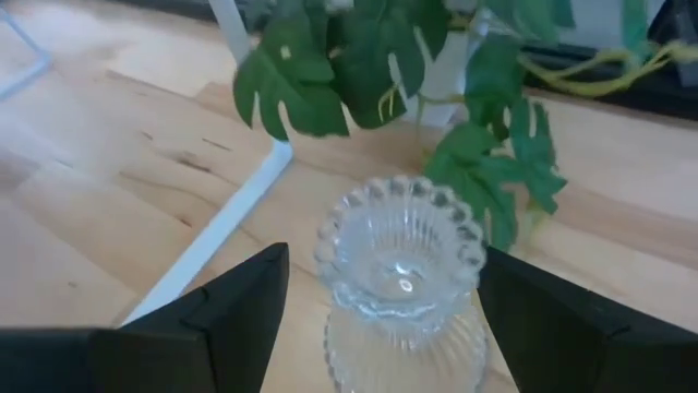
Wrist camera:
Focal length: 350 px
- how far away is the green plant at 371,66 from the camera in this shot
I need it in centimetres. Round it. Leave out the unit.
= 15
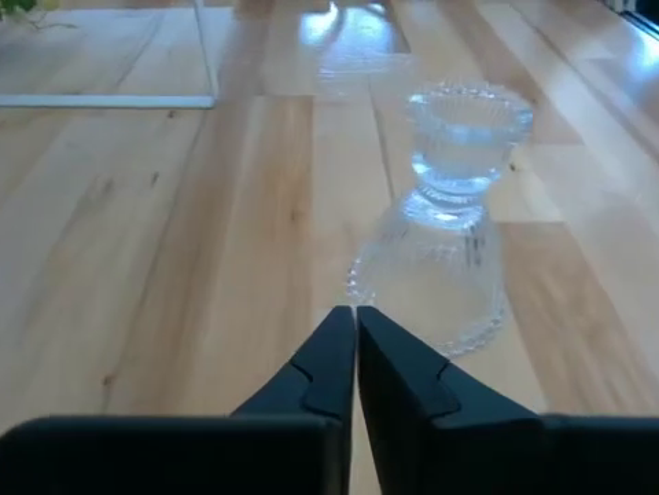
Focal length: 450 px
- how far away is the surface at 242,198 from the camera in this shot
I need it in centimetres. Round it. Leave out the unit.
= 26
